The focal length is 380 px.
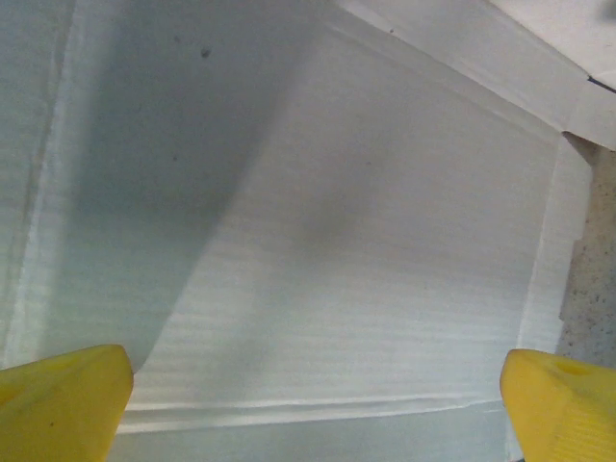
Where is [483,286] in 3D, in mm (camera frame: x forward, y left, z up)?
(158, -75, -24)

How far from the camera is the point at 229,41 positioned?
100 mm

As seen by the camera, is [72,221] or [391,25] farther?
[391,25]

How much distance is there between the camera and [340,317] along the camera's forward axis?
0.414ft

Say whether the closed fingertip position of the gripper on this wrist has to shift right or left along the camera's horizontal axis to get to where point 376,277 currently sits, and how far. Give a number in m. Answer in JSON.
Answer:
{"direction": "right", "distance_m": 0.023}

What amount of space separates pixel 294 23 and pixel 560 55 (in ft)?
0.43

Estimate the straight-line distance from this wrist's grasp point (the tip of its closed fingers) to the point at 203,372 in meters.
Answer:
0.03

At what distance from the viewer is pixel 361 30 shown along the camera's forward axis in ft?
0.39

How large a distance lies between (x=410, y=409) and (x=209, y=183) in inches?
4.56

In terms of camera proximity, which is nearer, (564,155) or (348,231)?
(348,231)

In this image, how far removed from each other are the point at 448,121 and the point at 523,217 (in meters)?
0.06

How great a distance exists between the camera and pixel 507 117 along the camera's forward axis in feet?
0.51

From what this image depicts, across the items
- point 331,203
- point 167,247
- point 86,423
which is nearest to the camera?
point 86,423

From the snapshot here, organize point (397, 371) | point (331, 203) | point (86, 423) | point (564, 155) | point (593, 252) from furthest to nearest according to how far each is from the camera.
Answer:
point (593, 252), point (564, 155), point (397, 371), point (331, 203), point (86, 423)

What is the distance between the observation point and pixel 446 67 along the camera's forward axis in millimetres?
136

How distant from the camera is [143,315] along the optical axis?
0.10 meters

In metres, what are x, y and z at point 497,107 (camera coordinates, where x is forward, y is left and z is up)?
(0.150, -0.077, 0.050)

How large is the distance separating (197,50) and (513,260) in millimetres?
151

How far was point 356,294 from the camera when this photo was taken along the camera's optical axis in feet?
0.42

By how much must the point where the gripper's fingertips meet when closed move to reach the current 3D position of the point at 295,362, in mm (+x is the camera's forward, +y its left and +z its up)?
(27, 5, -8)

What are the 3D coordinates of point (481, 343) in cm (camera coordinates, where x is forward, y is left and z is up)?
(16.2, -7.6, -4.9)

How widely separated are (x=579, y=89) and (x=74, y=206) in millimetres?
213

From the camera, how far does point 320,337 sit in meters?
0.12

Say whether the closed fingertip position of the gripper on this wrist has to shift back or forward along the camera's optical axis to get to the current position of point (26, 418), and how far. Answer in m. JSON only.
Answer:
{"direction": "back", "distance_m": 0.030}

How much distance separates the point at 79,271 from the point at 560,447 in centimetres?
11.0

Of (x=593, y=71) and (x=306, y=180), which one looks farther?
(x=593, y=71)

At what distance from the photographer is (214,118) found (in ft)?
0.33
